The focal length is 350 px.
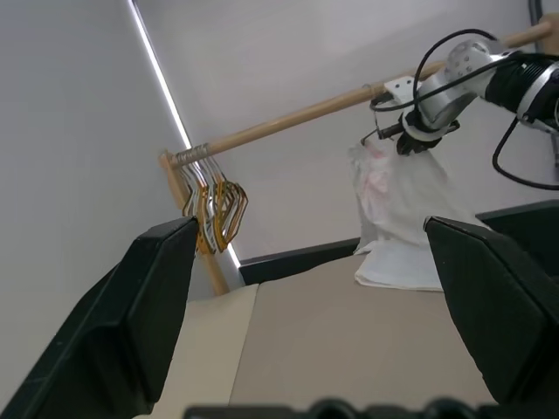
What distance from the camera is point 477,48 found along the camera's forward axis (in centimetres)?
39.5

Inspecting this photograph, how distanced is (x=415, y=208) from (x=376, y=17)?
0.60 metres

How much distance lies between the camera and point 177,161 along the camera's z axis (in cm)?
74.0

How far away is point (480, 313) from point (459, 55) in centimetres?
43.0

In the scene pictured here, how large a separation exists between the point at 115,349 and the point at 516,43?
0.79 m

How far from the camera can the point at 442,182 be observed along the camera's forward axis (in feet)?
1.85

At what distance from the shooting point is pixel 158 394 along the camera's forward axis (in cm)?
7.4

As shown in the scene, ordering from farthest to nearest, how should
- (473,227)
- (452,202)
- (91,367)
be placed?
(452,202) → (473,227) → (91,367)

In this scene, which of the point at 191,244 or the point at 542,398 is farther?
the point at 191,244

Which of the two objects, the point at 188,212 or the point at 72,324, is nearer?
the point at 72,324

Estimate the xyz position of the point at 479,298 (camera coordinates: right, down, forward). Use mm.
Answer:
(46, 19, 79)

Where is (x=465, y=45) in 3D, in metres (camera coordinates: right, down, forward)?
(0.221, -0.201, 0.408)

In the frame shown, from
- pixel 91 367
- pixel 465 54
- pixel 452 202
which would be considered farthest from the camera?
pixel 452 202

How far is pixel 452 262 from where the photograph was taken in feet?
0.30

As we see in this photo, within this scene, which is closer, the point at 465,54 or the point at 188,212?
the point at 465,54

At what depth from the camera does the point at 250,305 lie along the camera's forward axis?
2.269 ft

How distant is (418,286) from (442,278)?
46.9cm

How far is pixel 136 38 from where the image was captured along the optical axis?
101.4cm

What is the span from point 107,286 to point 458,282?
0.270ft

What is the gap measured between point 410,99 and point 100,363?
504 millimetres

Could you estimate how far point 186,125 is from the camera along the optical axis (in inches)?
42.57

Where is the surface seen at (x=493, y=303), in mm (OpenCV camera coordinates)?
(46, 19, 74)

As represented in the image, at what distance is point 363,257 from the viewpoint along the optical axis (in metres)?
0.69
